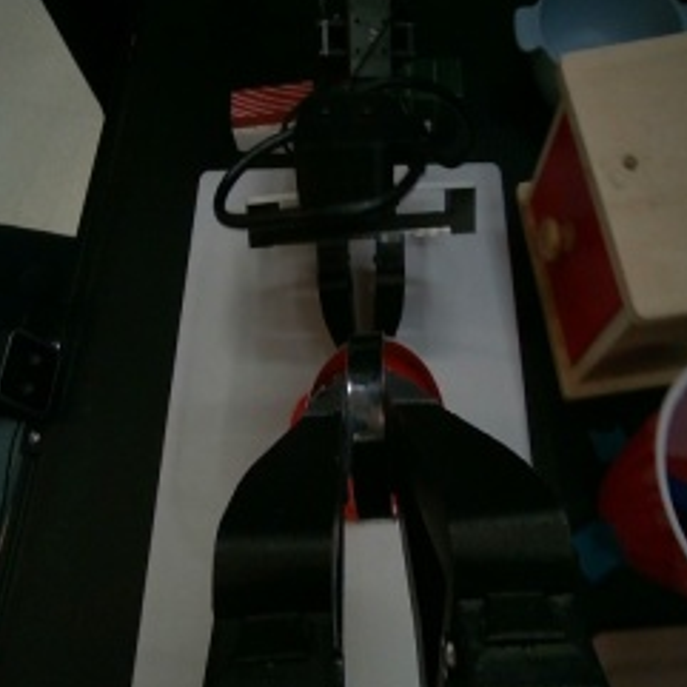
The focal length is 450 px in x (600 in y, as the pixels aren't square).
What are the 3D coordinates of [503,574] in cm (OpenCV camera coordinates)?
(2.5, 2.7, 7.0)

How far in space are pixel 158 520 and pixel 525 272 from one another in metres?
0.310

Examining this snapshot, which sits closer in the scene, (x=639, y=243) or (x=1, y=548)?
(x=639, y=243)

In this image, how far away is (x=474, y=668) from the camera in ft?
0.213

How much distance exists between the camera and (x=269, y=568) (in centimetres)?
7.0

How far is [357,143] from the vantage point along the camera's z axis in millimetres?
239

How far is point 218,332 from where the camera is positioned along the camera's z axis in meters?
0.356

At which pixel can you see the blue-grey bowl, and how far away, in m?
(614, 12), 0.389 m

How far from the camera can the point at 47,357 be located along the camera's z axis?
34.5 centimetres

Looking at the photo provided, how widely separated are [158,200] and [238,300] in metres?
0.116

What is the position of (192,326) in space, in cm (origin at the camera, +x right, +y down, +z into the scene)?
(-12.2, -1.0, 35.9)

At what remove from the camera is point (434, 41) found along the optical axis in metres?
0.447

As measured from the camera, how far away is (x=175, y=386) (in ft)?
1.125

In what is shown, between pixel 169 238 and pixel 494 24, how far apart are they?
0.357 meters

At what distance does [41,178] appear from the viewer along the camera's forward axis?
1.285 m

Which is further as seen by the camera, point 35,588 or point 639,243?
point 35,588

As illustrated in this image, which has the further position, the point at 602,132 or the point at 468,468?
the point at 602,132

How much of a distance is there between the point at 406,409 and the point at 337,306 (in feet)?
0.640
